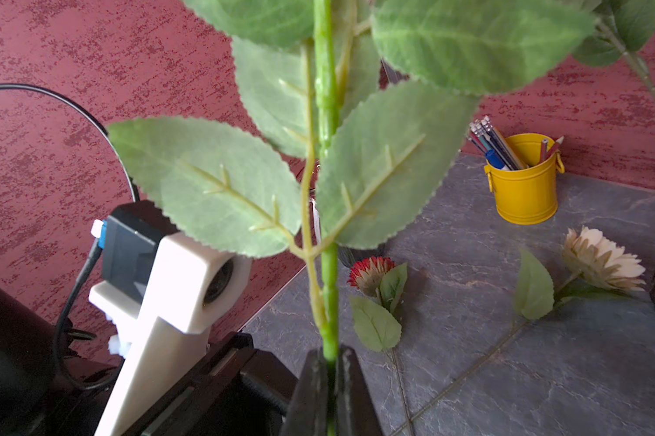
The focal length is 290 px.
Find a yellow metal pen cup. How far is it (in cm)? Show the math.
Pixel: (521, 188)
Opposite edges: (515, 135), (538, 222)
Size in the image = √((538 − 515)² + (222 − 135)²) = 90 px
Physical size ≈ 14.4 cm
Depth = focal length × physical size ÷ size in the image = 290 × 14.4 ÷ 90 = 46.4 cm
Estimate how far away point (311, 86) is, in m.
0.083
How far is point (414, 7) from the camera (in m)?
0.072
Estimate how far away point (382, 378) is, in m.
0.440
